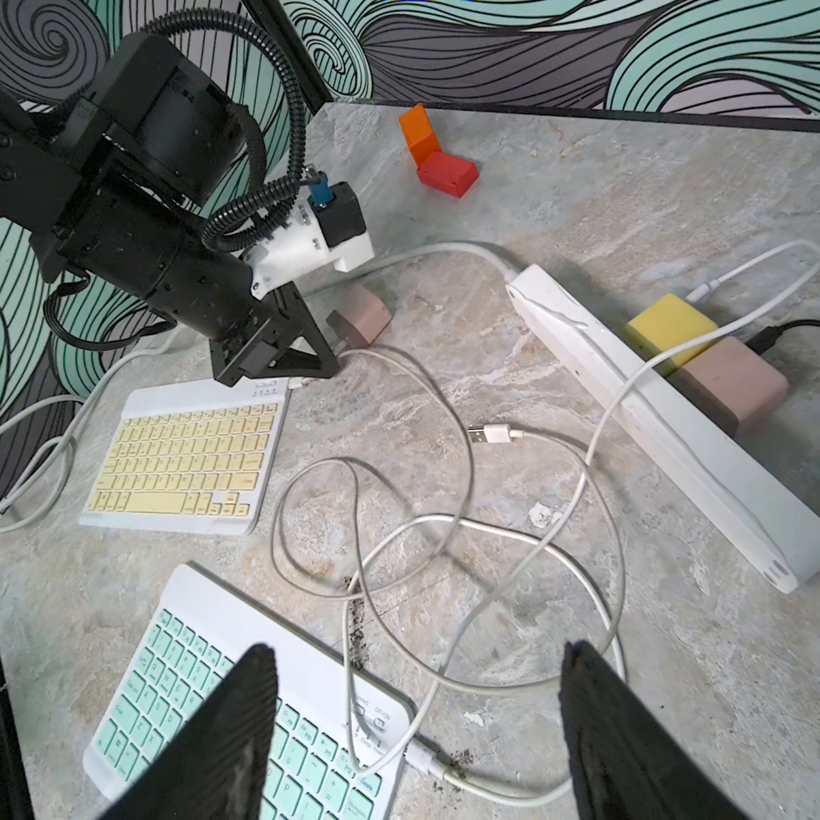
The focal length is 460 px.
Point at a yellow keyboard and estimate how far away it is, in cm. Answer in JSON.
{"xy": [190, 456], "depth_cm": 45.2}
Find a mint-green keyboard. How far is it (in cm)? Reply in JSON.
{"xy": [166, 661], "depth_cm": 36.2}
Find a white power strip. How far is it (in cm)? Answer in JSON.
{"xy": [665, 411], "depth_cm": 24.0}
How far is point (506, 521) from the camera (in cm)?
29.1
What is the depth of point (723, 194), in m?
0.316
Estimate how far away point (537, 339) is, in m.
0.334
